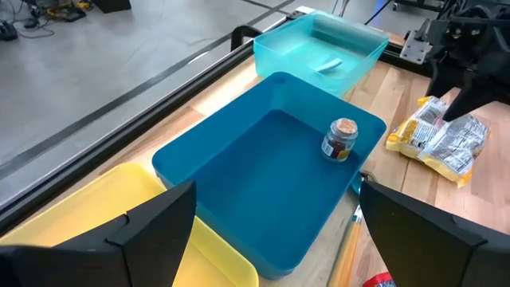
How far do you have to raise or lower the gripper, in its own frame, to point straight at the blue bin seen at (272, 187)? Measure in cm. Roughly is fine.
In the end effector's frame, the vertical correction needed to align with the blue bin seen at (272, 187) is 11 centimetres down.
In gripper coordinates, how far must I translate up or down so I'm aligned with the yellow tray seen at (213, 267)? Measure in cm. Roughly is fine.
The TCP, moving up or down in the gripper frame to center on the yellow tray seen at (213, 267), needs to go 16 centimetres down.
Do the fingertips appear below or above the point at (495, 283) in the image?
In the image, the fingertips are above the point at (495, 283).
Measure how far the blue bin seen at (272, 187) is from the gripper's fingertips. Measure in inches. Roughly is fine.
Distance is 9 inches.
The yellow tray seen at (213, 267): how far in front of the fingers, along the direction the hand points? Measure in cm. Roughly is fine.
Estimated 11 centimetres.
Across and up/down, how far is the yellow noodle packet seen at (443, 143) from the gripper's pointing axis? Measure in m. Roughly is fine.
The sideways and vertical offset from the gripper's axis to the yellow noodle packet seen at (443, 143) is 0.26 metres right and 0.07 metres down.
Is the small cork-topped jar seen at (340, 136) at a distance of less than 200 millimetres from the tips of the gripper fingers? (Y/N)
N
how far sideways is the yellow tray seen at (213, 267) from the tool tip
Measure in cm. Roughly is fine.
6 centimetres left, approximately.
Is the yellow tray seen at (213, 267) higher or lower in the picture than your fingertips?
In the picture, the yellow tray seen at (213, 267) appears lower than the fingertips.
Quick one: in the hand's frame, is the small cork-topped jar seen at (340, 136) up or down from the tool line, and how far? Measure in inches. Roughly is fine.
The up/down move of the end effector in its own frame that lines it up with the small cork-topped jar seen at (340, 136) is 2 inches down.
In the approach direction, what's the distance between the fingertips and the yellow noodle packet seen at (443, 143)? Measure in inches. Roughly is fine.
The yellow noodle packet seen at (443, 143) is 10 inches ahead.
